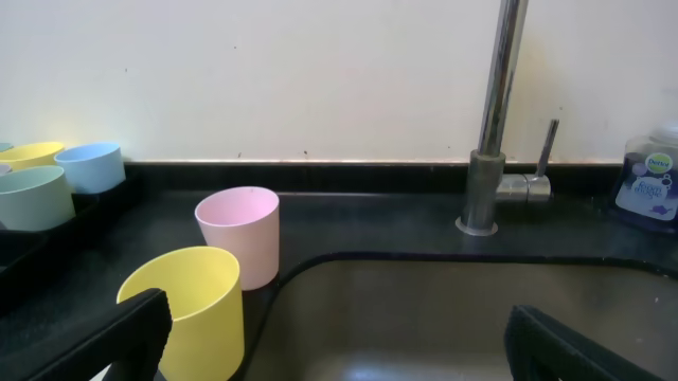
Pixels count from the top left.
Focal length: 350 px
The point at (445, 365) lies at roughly 36 centimeters from the camera.
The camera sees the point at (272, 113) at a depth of 48 centimeters.
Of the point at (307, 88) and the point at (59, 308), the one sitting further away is the point at (307, 88).
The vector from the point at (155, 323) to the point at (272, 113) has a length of 42 centimeters.
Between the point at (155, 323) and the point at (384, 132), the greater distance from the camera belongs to the point at (384, 132).
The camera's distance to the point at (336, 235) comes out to 41 centimeters.
